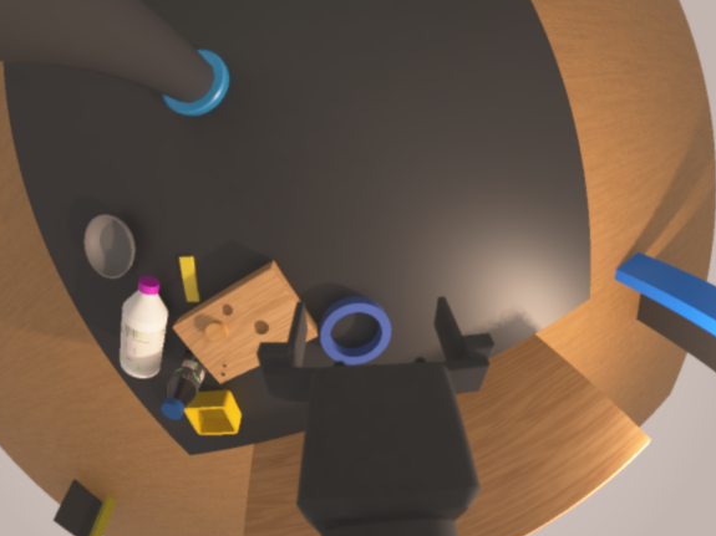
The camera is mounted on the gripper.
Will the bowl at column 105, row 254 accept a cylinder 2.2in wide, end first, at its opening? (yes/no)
Yes
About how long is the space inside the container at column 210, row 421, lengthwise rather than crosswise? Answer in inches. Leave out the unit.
2.8
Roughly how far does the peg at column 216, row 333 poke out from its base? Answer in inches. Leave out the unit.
0.4
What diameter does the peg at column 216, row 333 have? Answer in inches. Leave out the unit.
1.2
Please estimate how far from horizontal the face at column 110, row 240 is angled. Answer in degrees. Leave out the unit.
0
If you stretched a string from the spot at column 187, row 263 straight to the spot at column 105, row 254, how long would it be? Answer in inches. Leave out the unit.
5.8
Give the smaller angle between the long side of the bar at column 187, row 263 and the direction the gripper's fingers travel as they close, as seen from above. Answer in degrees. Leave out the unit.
88
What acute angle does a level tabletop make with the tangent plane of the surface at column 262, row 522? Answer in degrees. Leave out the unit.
90
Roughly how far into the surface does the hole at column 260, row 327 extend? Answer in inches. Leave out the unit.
0.4
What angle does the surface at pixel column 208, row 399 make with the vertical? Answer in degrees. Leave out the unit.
0
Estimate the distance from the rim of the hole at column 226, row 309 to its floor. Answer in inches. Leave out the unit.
0.3
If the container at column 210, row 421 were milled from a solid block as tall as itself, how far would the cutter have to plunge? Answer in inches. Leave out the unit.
1.4
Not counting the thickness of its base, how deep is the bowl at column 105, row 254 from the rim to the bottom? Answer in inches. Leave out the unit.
0.9
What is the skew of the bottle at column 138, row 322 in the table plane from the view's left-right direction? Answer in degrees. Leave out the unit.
66
